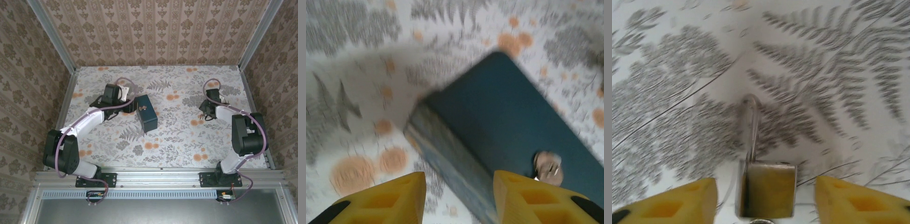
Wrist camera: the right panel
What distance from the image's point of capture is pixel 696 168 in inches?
4.98

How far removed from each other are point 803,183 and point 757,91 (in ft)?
0.195

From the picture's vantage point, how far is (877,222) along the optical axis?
0.190ft

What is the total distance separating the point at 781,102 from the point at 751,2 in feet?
0.225

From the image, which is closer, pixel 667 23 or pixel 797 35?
pixel 797 35

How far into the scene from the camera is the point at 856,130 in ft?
0.353

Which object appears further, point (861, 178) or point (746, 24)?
point (746, 24)

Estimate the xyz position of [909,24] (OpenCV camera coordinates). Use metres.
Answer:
(0.081, -0.048, 0.106)

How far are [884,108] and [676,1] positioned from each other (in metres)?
0.153

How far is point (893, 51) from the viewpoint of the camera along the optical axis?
0.106 meters

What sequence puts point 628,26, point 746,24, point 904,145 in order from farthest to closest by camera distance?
point 628,26
point 746,24
point 904,145

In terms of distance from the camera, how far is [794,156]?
0.374ft

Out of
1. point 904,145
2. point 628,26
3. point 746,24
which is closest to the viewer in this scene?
point 904,145

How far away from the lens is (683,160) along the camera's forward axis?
0.129 metres

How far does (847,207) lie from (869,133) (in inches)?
2.21

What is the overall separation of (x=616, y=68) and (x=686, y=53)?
0.058 meters

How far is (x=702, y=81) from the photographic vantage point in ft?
0.428

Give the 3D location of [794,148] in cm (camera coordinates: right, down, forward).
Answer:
(1.9, 2.1, 11.4)

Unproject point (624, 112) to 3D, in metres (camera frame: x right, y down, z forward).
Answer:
(-0.098, 0.000, 0.142)

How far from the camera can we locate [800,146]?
11.4 centimetres

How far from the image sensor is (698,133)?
128mm

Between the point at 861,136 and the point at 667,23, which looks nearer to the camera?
the point at 861,136

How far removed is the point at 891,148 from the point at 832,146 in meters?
0.030
